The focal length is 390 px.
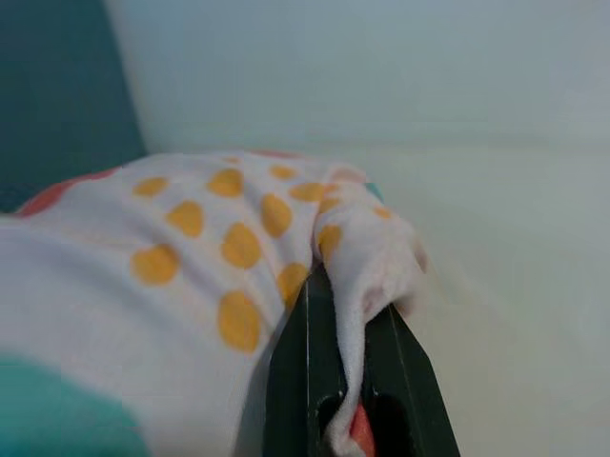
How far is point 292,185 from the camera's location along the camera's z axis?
0.128 m

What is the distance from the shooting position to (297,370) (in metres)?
0.066

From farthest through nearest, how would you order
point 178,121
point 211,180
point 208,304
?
point 178,121
point 211,180
point 208,304

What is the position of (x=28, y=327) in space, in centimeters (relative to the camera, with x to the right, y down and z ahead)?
(-5.0, 1.9, 6.8)

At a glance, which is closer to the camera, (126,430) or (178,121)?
(126,430)

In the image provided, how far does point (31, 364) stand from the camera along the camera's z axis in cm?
6.4

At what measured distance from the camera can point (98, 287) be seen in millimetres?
78

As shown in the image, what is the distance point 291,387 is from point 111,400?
3.1 cm

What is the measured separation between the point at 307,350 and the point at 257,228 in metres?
0.049

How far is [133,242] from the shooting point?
0.308ft

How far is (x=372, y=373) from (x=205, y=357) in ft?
0.114

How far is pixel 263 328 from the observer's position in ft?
0.289

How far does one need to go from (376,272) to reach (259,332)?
0.030 meters

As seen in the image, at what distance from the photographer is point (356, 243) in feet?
0.308

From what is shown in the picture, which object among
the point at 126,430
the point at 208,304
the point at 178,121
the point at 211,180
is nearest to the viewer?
the point at 126,430

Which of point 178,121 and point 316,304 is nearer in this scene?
point 316,304

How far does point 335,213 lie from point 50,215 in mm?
75

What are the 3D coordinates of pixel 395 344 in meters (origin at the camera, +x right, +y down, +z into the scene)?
(0.016, 0.023, 0.071)

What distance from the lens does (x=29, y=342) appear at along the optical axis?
2.61 inches

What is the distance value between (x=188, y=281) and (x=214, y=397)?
0.026 m

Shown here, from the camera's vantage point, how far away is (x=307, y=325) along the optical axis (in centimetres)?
7.4

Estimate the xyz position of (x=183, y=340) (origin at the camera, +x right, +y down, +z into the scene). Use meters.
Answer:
(-0.025, 0.024, 0.078)
